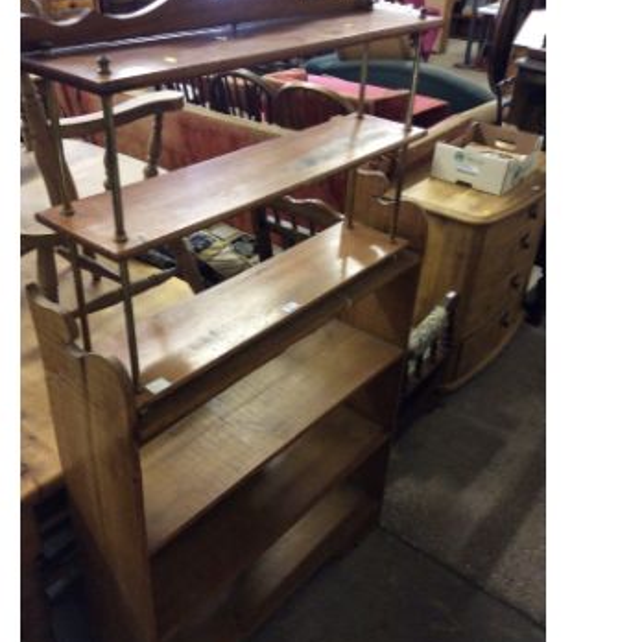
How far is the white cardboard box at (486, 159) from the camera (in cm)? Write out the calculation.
Opposite edges: (435, 143), (537, 167)
Actual span ≈ 35.3 cm
Apparent span = √((537 − 435)² + (167 − 143)²) = 105 px
Focal length ≈ 650 px
Depth = focal length × actual span ÷ apparent span = 650 × 35.3 ÷ 105 = 218.5 cm
